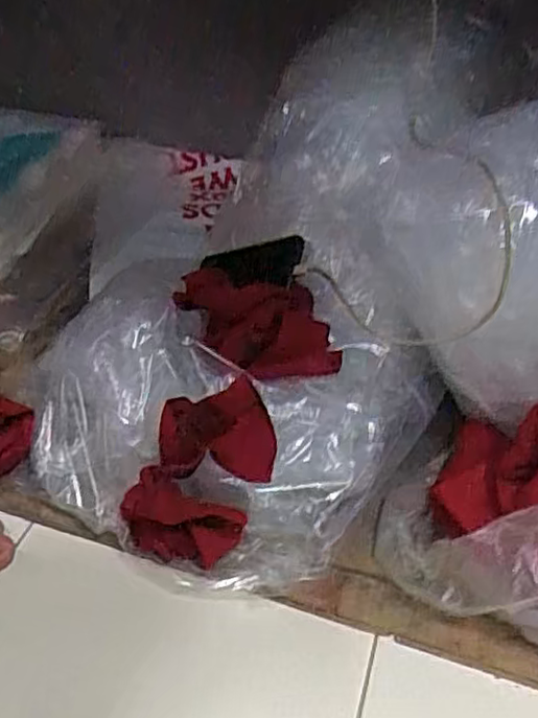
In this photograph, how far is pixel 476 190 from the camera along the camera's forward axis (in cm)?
55.7

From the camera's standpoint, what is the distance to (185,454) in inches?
22.36

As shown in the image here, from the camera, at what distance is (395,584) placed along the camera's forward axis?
55.4 cm

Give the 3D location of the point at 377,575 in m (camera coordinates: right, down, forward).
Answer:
(0.088, 0.176, 0.563)

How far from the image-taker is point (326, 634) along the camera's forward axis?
0.529m

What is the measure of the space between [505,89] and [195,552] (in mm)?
634

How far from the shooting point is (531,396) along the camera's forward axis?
0.603 metres

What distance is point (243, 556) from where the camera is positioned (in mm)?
551

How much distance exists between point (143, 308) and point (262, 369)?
0.130 m

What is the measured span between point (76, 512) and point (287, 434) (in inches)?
7.55

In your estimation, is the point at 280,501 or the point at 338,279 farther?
the point at 338,279

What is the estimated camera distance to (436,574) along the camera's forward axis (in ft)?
1.771

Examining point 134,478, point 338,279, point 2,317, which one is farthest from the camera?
point 2,317

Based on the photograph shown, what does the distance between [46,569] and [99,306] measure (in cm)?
26.6

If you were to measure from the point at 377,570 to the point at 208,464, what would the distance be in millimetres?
162

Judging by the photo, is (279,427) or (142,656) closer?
(142,656)

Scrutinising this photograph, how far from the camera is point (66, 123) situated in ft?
3.577

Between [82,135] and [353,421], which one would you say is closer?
[353,421]

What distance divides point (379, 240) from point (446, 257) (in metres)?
0.072

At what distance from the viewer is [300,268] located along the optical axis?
67.3cm

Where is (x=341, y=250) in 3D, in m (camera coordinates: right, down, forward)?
(0.065, -0.098, 0.654)

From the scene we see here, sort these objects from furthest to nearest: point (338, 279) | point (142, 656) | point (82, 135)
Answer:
1. point (82, 135)
2. point (338, 279)
3. point (142, 656)

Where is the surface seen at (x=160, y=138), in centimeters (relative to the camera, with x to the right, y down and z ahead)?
(-15.7, -31.6, 103.1)
